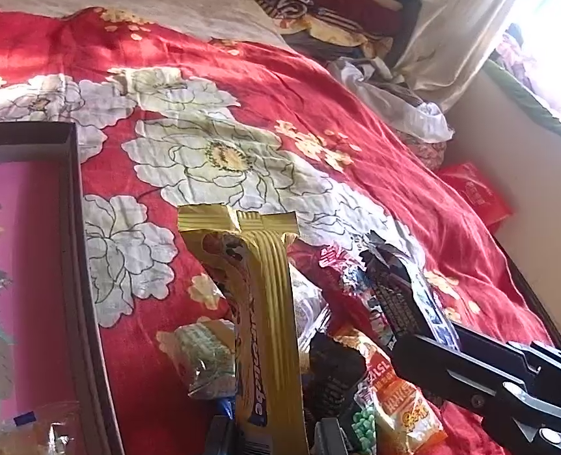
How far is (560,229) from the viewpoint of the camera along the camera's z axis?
1.336 m

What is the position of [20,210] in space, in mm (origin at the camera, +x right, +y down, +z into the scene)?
(-165, -20, 221)

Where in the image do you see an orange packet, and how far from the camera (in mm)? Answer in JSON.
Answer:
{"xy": [400, 407], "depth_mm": 206}

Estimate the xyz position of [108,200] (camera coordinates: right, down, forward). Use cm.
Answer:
(-11.9, -2.3, 26.4)

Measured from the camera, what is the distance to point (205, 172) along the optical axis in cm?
32.4

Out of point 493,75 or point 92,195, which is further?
point 493,75

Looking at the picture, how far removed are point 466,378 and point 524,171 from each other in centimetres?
165.5

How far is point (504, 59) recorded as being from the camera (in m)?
1.596

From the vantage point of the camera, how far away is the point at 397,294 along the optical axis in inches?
5.95

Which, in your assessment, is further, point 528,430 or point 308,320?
point 308,320

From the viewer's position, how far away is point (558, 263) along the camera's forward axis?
4.397 ft

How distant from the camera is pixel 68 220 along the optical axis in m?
0.225

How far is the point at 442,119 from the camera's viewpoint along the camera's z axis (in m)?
1.415

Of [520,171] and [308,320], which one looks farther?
[520,171]

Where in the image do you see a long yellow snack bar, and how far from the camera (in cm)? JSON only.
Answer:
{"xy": [265, 349], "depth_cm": 10.1}

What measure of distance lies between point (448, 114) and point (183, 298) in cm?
178.5

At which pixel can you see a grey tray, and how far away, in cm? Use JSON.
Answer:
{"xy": [78, 245], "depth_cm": 19.4}

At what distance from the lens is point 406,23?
1654mm

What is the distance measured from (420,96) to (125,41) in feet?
4.709

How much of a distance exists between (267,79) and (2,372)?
0.531m
